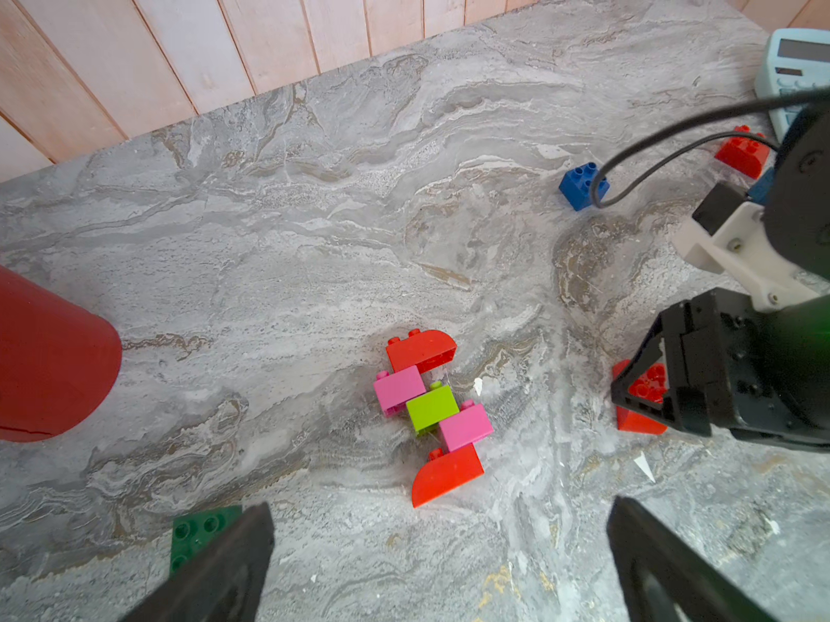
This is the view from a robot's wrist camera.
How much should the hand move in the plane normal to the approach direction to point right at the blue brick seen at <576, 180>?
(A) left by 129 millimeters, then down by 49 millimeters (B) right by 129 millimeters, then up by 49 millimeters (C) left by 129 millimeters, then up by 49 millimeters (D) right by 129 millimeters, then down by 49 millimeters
(B)
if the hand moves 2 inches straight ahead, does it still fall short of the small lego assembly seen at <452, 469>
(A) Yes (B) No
(A)
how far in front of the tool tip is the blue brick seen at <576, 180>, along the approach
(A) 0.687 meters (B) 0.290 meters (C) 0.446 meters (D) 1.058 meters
(B)
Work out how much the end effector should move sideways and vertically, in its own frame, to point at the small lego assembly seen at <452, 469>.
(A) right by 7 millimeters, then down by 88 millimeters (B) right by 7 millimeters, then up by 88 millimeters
(A)
